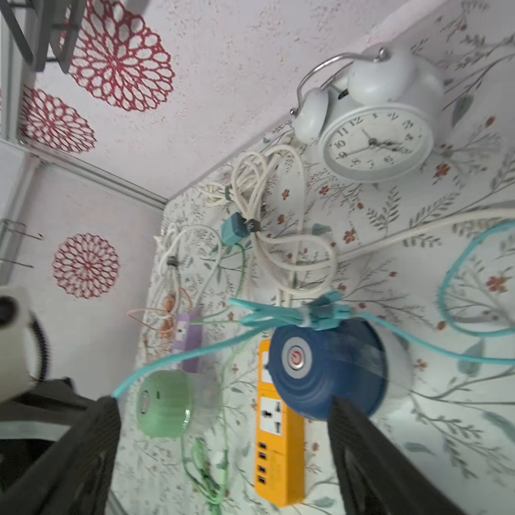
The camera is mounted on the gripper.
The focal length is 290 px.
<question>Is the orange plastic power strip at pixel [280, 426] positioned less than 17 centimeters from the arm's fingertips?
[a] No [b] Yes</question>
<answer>a</answer>
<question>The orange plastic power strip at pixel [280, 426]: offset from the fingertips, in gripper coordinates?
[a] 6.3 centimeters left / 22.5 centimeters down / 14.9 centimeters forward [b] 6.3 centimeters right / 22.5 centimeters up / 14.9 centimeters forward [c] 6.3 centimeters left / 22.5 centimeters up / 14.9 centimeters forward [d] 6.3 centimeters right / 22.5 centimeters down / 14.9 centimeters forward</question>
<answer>d</answer>
